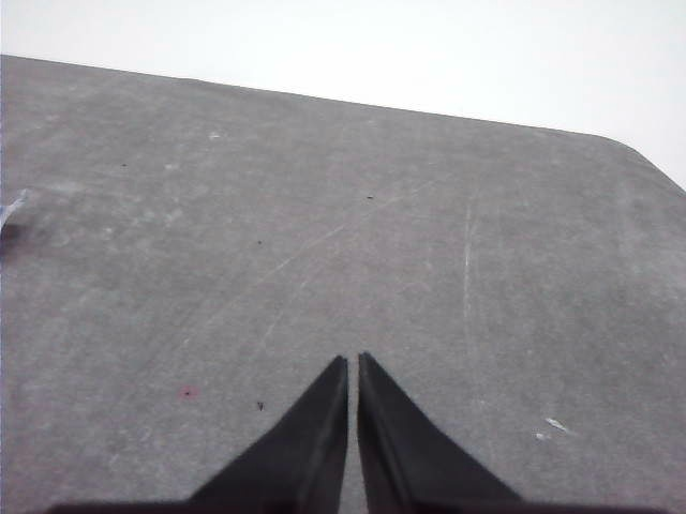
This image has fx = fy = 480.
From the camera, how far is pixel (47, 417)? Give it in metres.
0.226 metres.
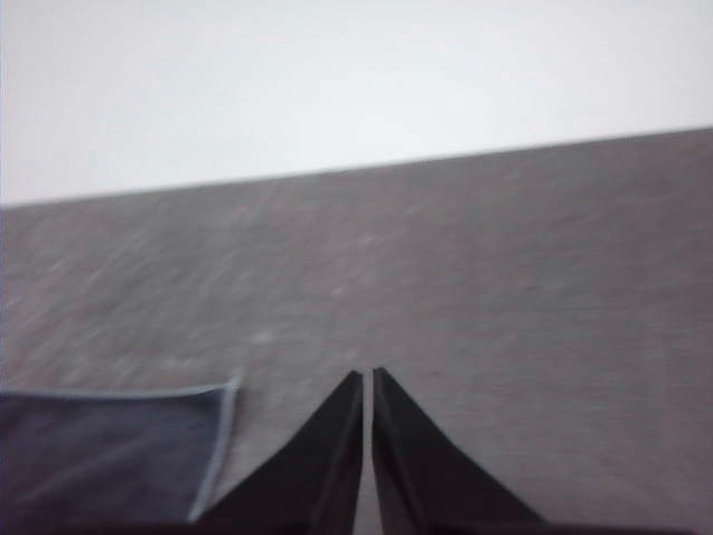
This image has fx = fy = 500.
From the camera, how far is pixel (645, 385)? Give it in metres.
0.361 metres.
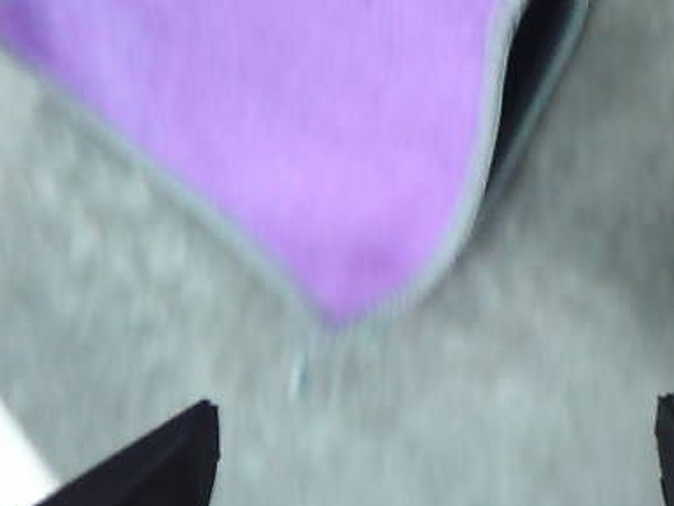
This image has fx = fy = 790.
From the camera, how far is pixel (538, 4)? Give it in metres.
0.185 metres.
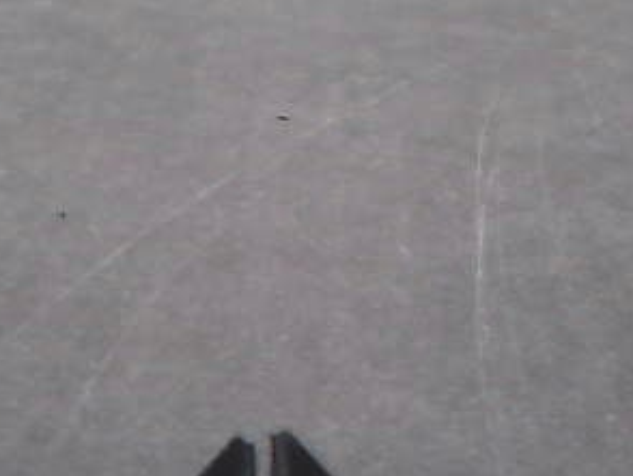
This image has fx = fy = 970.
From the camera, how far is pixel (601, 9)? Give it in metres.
0.634 metres.
